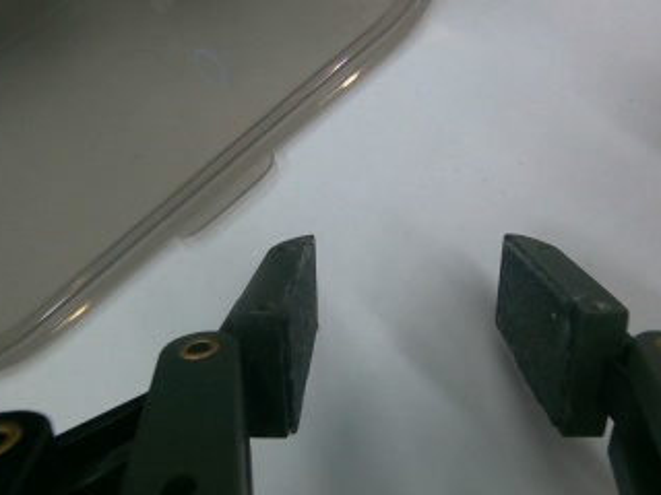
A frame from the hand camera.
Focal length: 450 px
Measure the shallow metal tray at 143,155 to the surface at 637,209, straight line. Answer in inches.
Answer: About 6.8 inches, straight-line.
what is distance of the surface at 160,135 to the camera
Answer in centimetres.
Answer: Roughly 18.5 centimetres.
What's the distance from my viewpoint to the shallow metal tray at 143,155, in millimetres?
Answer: It's 184 millimetres away.
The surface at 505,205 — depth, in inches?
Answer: 5.0 inches from the camera.
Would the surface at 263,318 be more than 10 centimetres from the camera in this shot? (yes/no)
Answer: No
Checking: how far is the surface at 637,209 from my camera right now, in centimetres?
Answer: 11.3 centimetres or so.
